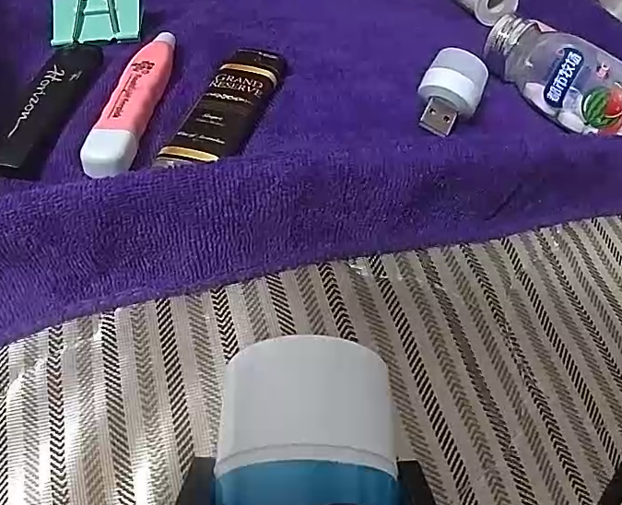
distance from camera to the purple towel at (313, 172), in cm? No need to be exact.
14 cm

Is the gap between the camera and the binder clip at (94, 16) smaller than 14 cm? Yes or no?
No

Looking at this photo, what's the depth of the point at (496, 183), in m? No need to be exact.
0.16 m

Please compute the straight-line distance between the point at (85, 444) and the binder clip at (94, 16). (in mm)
195 mm

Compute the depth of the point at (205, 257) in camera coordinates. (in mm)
148 mm

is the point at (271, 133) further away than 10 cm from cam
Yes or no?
Yes

